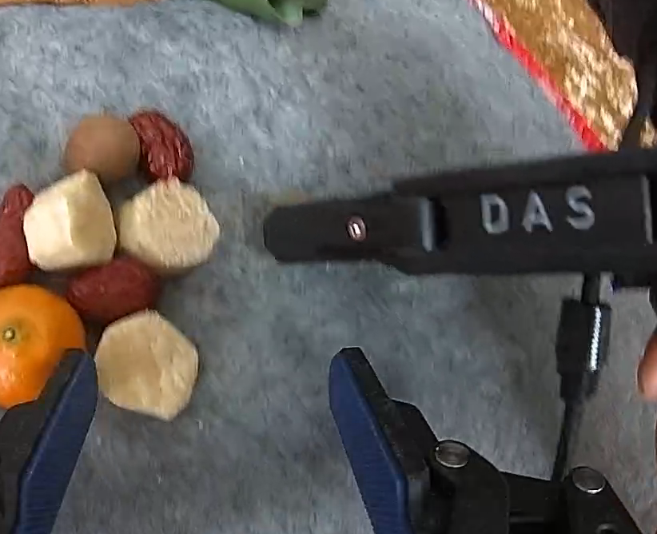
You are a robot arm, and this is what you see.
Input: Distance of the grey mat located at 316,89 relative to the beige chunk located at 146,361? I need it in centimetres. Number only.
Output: 13.3
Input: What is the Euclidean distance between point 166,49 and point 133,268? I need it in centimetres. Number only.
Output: 9.6
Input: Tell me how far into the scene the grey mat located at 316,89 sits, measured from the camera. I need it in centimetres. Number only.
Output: 19.8
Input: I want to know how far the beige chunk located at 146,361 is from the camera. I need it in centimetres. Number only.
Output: 12.1
